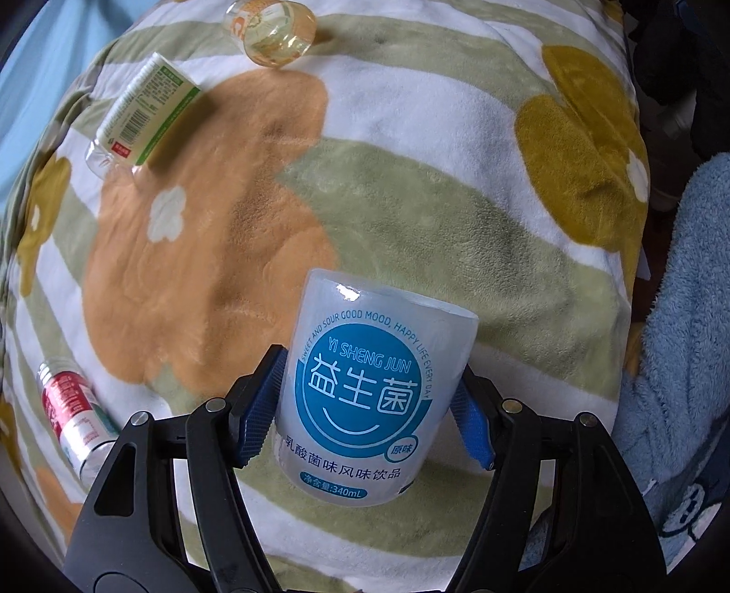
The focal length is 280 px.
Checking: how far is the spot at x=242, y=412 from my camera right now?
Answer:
about 70 mm
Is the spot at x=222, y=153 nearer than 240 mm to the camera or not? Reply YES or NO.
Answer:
YES
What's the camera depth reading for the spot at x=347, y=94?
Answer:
about 152 mm
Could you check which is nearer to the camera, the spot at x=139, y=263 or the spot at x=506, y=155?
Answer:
the spot at x=506, y=155
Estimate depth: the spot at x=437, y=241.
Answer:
about 131 mm
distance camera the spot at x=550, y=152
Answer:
about 134 mm
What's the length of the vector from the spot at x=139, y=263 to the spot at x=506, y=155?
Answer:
about 259 mm
